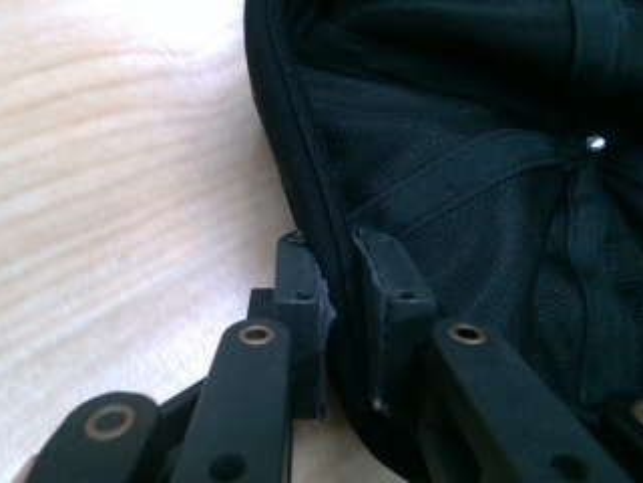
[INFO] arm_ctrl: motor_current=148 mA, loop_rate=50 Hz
> Given the small metal rivet near x=597, y=141 and the surface at x=344, y=296, return the one farther from the camera.
The small metal rivet near x=597, y=141.
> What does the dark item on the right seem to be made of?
Dark fabric, partly mesh-like
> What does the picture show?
It shows a black gripper with its jaws around the edge of a dark fabric item on a light wood-grain surface.
> Please compute the straight-line distance between the surface at x=513, y=186 and the small metal rivet near x=597, y=141. [cm] Roughly is fine.
5 cm.
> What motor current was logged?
148 mA
> Camera distance of the surface at x=39, y=47? [cm] Roughly is fine.
14 cm.
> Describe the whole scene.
A black gripper reaches in from the bottom of the view, with its two jaws on either side of the edge of a dark fabric item. The item has stitched seams, mesh-like panels and a small shiny metal stud. It lies on a pale surface with a wood-grain pattern.
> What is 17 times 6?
102
